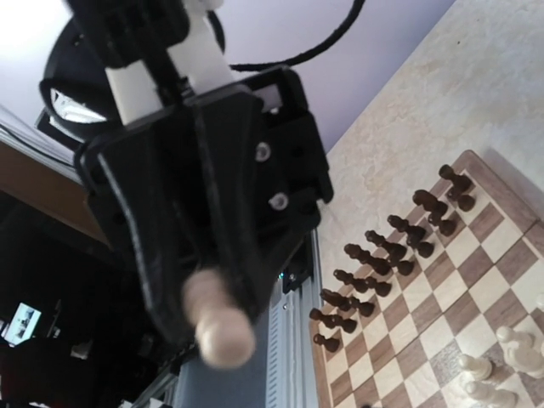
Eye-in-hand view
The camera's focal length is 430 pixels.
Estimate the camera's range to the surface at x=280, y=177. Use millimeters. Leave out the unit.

160

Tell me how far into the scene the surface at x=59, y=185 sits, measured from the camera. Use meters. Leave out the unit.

1.709

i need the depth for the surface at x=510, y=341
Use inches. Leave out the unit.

9.6

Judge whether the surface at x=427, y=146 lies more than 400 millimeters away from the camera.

yes

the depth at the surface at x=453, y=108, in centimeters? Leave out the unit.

53.0

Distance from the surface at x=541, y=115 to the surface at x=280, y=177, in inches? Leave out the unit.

14.1

